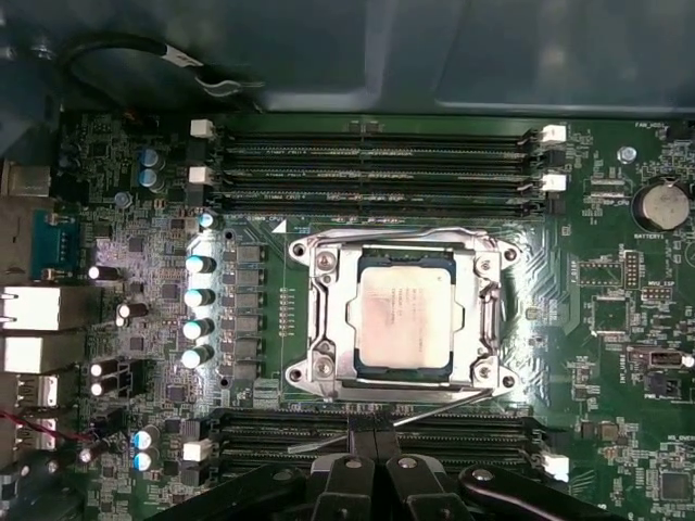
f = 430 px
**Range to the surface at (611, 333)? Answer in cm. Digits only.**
19.0

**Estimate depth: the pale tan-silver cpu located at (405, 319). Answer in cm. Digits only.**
18.4

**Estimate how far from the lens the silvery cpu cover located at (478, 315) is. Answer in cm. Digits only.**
18.5

